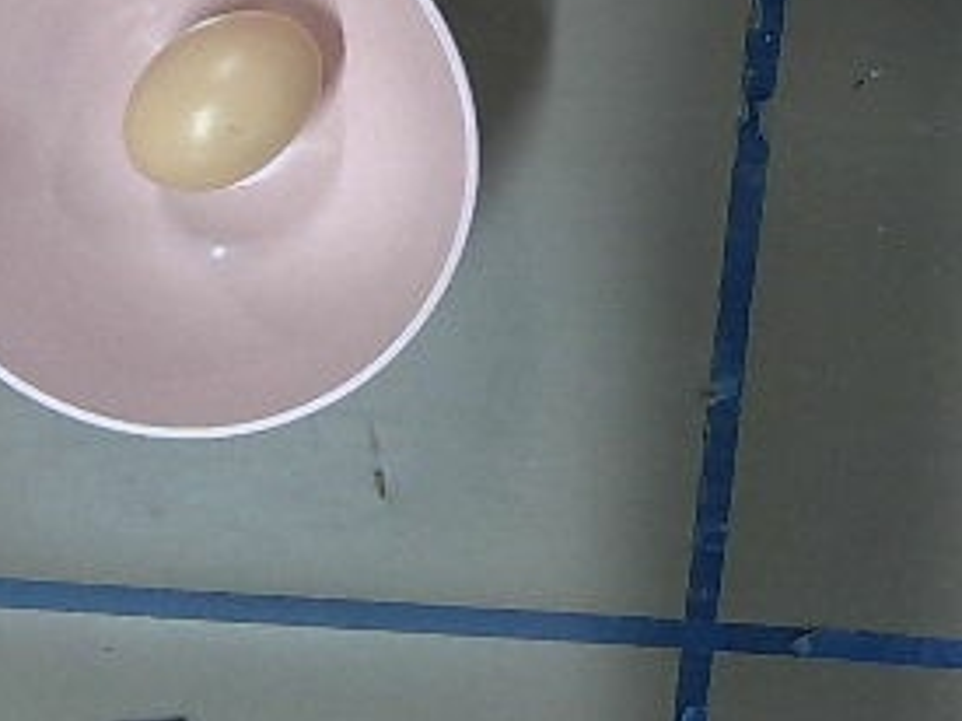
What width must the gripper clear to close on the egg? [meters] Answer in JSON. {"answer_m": 0.055}
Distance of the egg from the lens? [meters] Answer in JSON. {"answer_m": 0.423}
